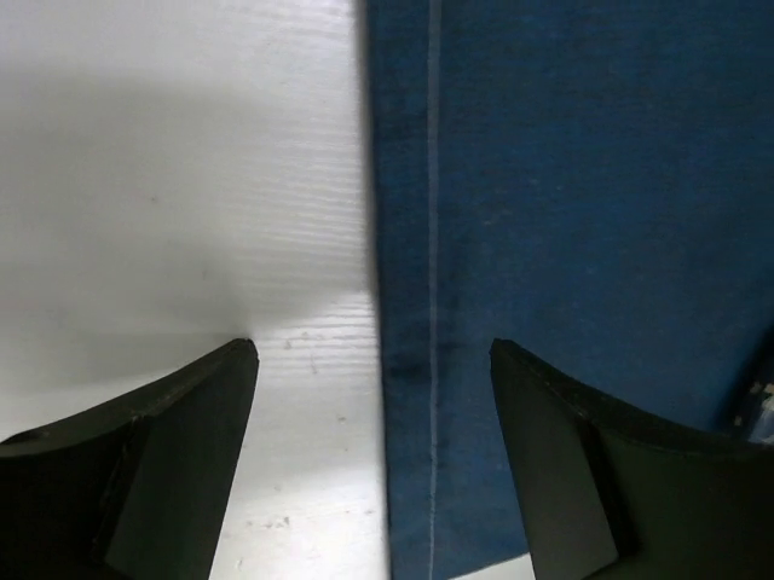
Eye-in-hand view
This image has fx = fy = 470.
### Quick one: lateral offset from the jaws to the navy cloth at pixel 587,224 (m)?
It's 0.076 metres right.

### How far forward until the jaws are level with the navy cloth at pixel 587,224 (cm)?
Looks like 4.3 centimetres.

